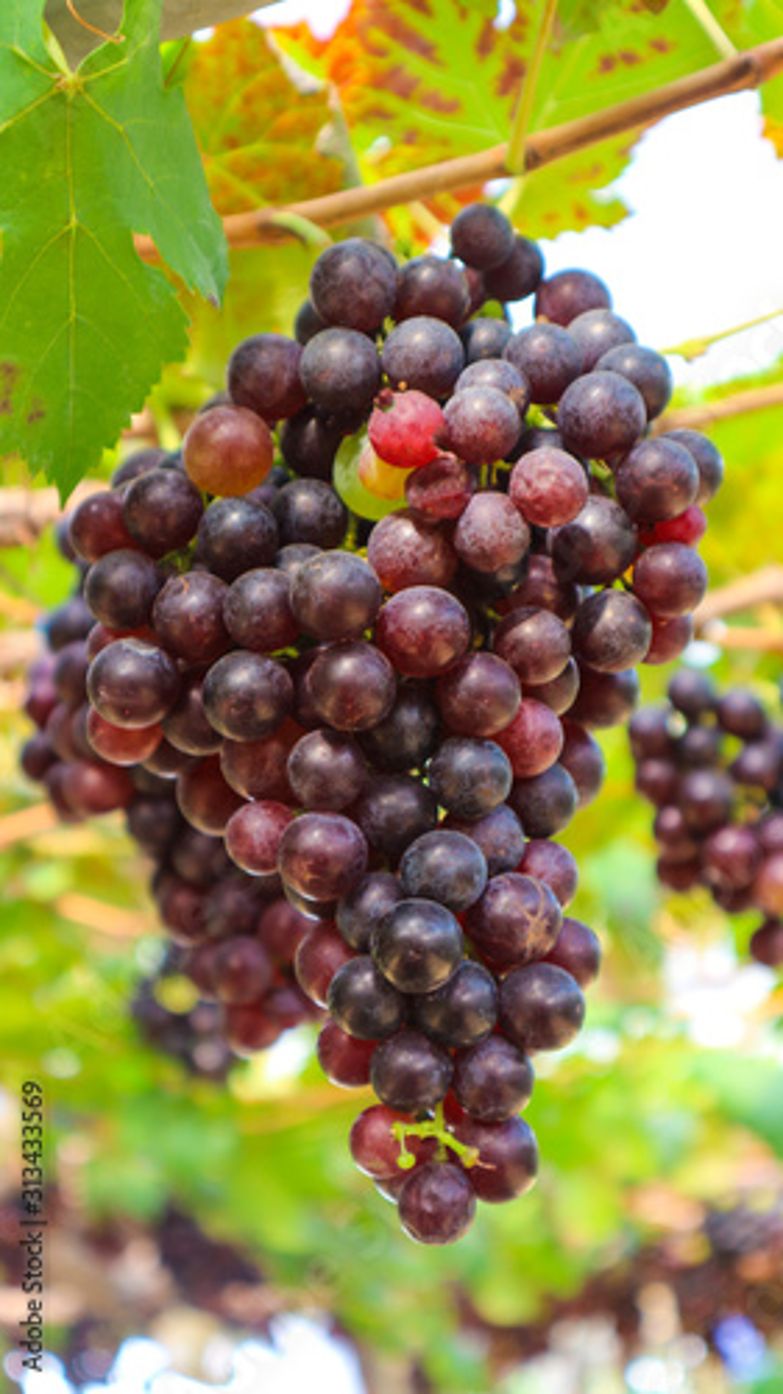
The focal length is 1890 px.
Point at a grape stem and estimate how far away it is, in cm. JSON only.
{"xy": [438, 1136], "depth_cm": 35.9}
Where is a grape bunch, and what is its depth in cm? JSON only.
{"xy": [397, 667], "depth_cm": 38.0}
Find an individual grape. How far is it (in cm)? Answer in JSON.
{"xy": [514, 921], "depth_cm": 36.8}
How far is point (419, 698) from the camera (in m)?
0.386
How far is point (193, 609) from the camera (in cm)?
39.7
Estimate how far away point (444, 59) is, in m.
0.536
